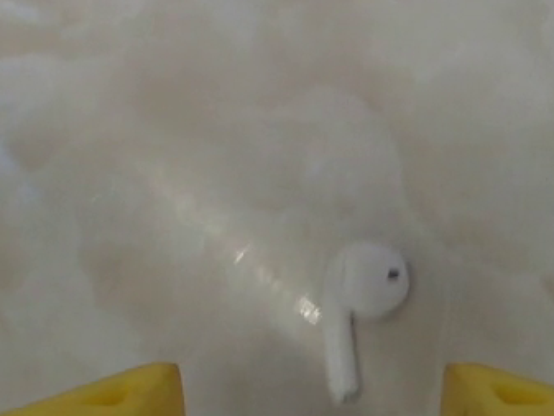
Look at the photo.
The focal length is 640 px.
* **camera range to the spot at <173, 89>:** 6.1 inches
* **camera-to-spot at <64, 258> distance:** 6.1 inches
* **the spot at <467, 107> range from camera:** 5.6 inches
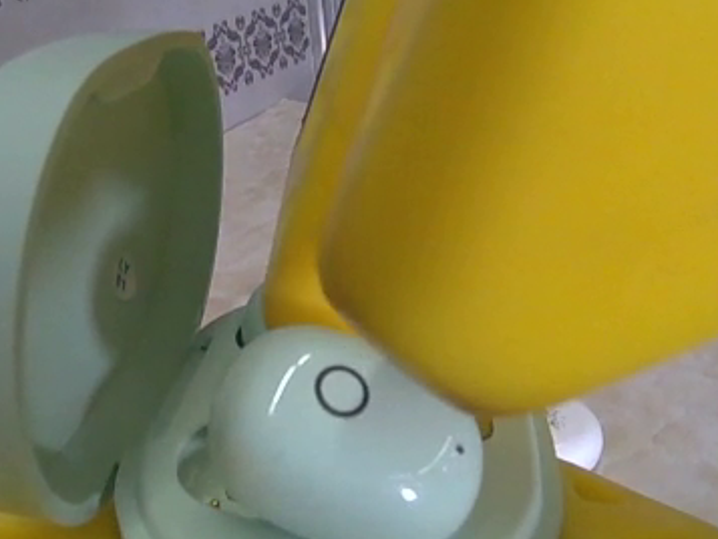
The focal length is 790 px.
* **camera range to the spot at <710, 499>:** 12.9 inches
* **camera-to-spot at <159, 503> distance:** 2.6 inches
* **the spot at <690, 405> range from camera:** 14.9 inches
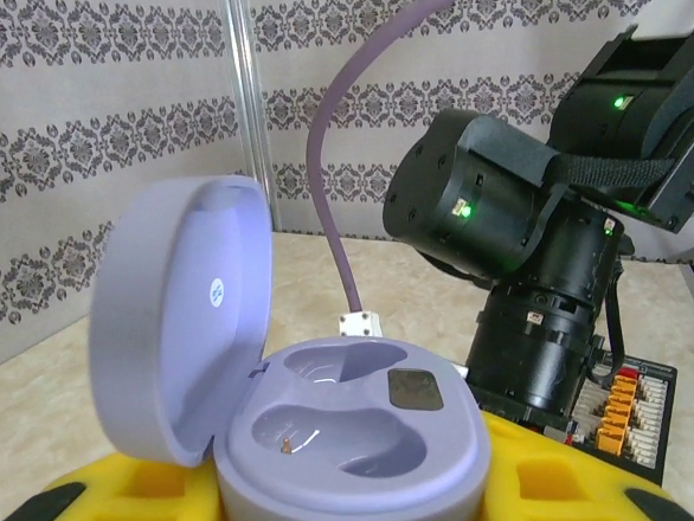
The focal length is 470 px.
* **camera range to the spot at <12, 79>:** 20.0 inches
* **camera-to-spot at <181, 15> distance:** 28.3 inches
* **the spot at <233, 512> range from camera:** 2.4 inches
